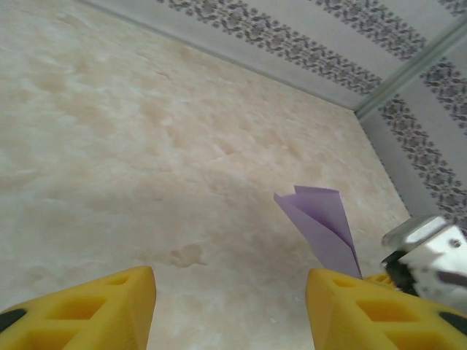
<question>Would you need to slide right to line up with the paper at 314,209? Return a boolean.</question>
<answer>True</answer>
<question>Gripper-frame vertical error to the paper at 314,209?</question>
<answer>9.7 centimetres down</answer>
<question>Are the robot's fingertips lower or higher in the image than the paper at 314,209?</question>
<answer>Lower</answer>
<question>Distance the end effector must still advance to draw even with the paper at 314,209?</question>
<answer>19.7 centimetres</answer>
